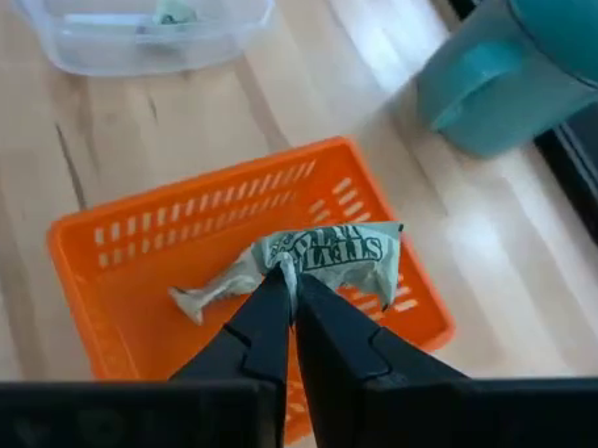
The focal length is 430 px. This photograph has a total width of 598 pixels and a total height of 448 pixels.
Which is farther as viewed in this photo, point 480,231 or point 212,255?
point 480,231

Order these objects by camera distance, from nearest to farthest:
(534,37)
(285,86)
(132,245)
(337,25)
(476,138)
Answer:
(132,245), (534,37), (285,86), (476,138), (337,25)

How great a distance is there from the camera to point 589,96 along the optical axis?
10.79 inches

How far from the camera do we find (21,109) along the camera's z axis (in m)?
0.221

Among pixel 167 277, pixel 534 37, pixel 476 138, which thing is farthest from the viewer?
pixel 476 138

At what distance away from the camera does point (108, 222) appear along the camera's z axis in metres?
0.169

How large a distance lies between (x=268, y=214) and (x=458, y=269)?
5.43 inches

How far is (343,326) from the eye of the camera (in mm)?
78

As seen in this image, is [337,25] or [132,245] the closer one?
[132,245]

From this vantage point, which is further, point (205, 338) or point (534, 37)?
point (534, 37)

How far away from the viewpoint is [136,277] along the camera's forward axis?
21.1 centimetres

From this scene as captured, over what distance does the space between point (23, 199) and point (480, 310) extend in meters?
0.282

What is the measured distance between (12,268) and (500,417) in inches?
8.60

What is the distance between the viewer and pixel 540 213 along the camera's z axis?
1.153 feet

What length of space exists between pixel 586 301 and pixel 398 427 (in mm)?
345

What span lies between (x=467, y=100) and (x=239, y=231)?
7.03 inches

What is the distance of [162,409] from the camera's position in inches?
1.32

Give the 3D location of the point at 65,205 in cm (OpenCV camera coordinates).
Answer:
(-12.2, -1.0, 21.3)

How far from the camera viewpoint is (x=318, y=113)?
302 mm

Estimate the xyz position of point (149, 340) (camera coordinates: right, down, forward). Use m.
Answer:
(-0.073, 0.057, 0.203)

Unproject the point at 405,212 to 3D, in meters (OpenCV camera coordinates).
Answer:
(0.071, -0.008, 0.300)

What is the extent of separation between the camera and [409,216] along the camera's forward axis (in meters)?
0.299

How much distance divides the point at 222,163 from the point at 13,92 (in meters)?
0.122
